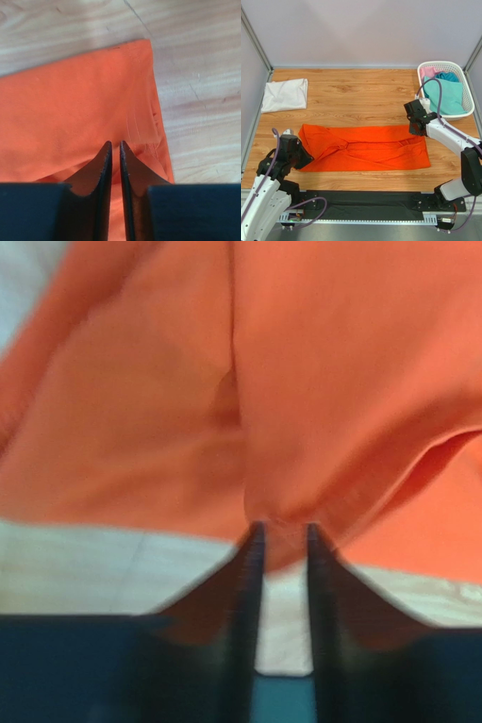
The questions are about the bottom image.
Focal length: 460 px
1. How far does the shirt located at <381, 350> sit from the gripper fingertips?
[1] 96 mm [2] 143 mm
1
